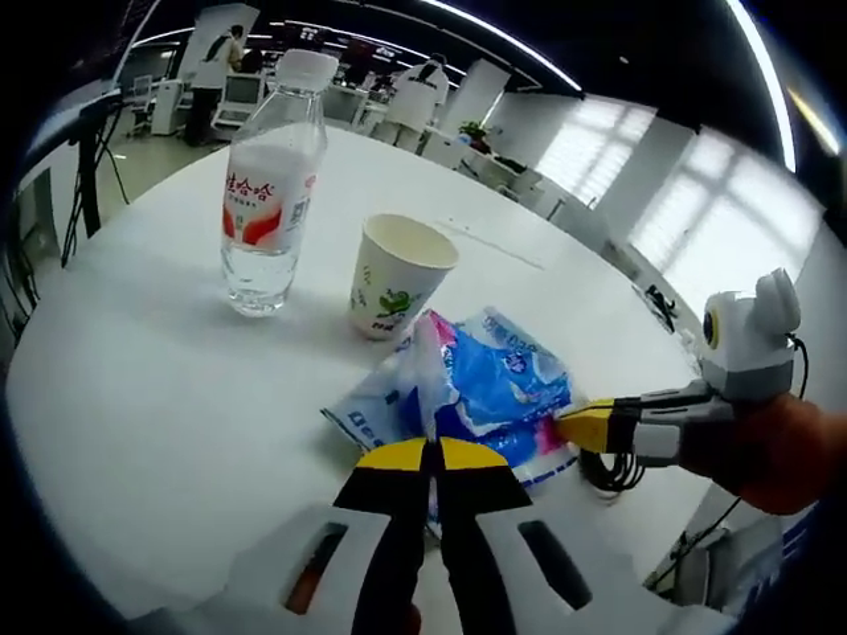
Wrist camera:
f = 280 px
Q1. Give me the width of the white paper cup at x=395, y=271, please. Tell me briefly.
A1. Looks like 57 mm.

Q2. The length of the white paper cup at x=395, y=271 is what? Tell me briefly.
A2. Roughly 92 mm.

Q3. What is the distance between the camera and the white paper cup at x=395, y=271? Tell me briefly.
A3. Looks like 172 mm.

